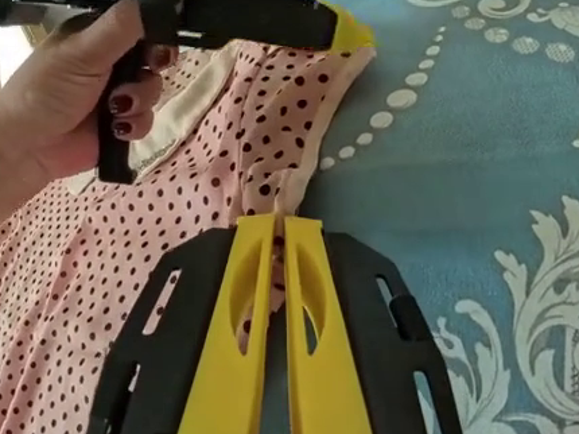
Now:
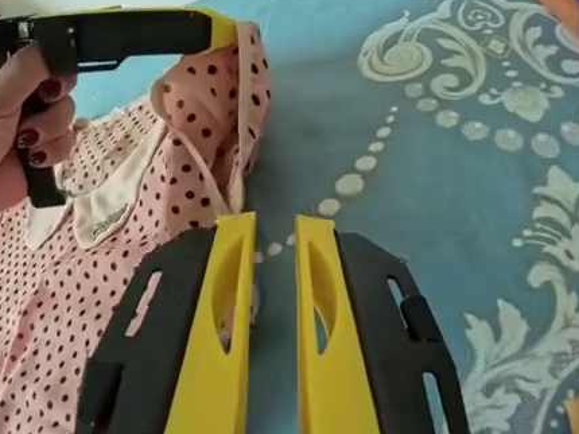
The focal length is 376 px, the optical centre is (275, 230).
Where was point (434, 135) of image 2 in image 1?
[484, 50]
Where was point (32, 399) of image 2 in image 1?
[74, 333]
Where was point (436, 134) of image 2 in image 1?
[487, 49]
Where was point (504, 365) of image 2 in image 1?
[574, 260]
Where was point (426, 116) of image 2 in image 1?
[475, 34]
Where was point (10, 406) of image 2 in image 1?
[50, 343]
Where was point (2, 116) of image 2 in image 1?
moved
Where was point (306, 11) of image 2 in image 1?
out of view
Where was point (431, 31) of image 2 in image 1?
out of view
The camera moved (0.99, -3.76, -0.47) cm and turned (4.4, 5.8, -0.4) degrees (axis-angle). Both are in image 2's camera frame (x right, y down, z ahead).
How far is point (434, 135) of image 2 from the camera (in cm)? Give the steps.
In image 1: (484, 50)
Lens distortion: too large to triangulate
Depth by eye ~ 24.1 cm
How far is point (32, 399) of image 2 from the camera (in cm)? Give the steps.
In image 1: (74, 333)
Lens distortion: too large to triangulate
Depth by eye ~ 25.8 cm
